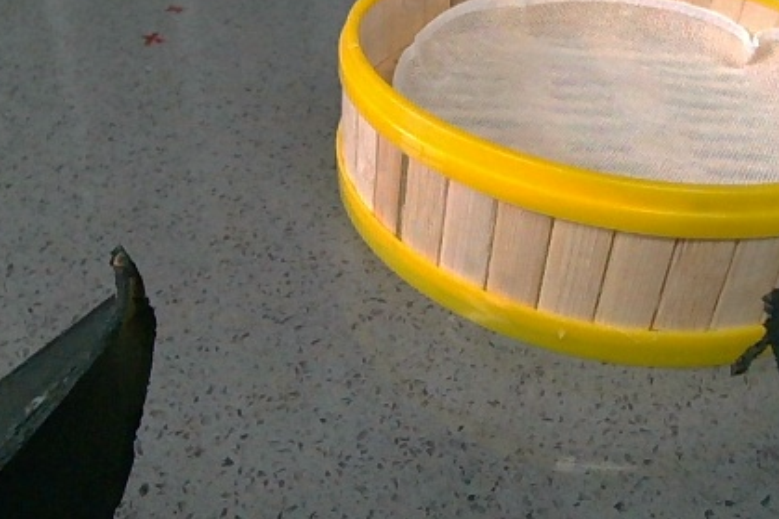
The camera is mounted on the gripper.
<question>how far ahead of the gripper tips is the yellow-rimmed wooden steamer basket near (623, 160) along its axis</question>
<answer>I'd say 6.7 inches.</answer>
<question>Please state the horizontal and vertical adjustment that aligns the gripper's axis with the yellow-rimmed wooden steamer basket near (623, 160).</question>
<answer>Shift 3.2 inches right and 3.0 inches down.</answer>
